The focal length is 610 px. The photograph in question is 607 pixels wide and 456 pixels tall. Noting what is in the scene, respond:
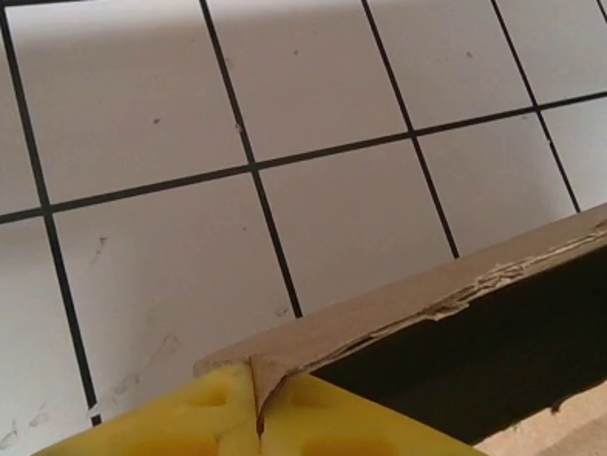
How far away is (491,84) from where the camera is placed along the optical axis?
380 millimetres

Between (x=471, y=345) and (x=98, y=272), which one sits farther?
(x=98, y=272)

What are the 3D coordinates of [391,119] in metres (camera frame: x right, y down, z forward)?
(0.048, -0.060, 0.341)

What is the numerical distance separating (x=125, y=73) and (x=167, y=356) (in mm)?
132

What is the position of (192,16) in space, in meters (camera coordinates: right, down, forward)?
(-0.057, -0.108, 0.302)

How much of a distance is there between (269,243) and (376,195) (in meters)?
0.067

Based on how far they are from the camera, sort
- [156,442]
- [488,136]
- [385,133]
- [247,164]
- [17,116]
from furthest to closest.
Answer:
1. [488,136]
2. [385,133]
3. [247,164]
4. [17,116]
5. [156,442]

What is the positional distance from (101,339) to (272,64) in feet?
0.531

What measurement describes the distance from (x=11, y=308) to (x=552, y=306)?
21.0 cm

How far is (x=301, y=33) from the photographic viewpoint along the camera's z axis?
328mm

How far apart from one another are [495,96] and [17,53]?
0.273 m

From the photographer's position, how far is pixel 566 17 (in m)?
0.425

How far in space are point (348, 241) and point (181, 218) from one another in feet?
0.283

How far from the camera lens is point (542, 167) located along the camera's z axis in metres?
0.382

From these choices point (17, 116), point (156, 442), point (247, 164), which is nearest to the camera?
point (156, 442)

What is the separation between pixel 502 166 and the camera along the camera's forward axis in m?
0.368

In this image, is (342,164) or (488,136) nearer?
(342,164)

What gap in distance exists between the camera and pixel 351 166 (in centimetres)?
32.3

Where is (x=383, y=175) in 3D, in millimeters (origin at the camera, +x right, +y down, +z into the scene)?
(42, -28, 331)

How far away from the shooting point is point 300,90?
0.320 metres

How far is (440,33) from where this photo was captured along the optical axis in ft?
1.221

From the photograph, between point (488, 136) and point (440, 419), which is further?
point (488, 136)

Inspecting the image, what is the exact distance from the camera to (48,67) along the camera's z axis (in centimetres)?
26.4
